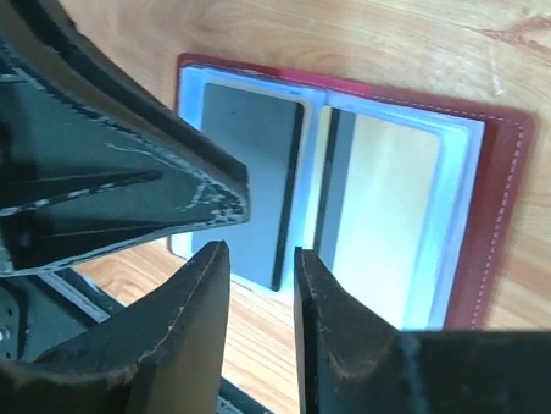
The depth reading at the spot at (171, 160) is 6.6 inches.
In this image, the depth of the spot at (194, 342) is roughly 3.9 inches.
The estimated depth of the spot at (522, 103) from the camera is 6.8 inches.
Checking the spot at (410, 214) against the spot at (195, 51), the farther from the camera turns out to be the spot at (195, 51).
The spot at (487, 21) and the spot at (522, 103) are 1.2 inches apart.
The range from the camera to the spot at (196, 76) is 9.3 inches.
